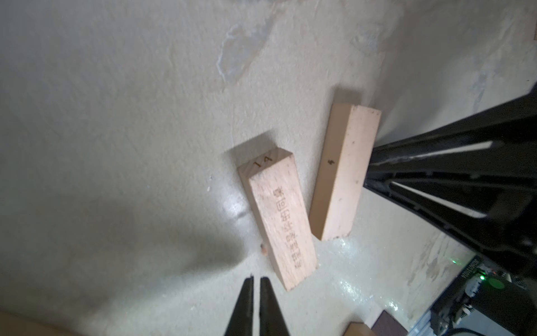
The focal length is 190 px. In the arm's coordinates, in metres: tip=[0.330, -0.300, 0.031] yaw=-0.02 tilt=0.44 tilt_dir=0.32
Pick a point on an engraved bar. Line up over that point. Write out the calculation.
Engraved bar: at (282, 215)
Going straight down, the gripper lands at: (245, 249)
Gap right in the image ≈ 0.014 m
Gap up in the image ≈ 0.025 m
Image right, in the arm's axes = (cos(yaw), sin(yaw)) = (cos(-0.02), sin(-0.02)) = (1.000, -0.020)
Image up, in the arm's axes = (-sin(yaw), cos(yaw)) = (0.020, 1.000)
Move = gap right · image right + gap up · image up = 0.014 · (1.000, -0.020) + 0.025 · (0.020, 1.000) = (0.015, 0.025) m
Target = tip + move = (0.330, -0.300) + (0.015, 0.025) = (0.345, -0.275) m
Length of the move = √(0.015² + 0.025²) = 0.029 m
Already lined up (within 0.02 m)? 0.029 ≥ 0.02, so no
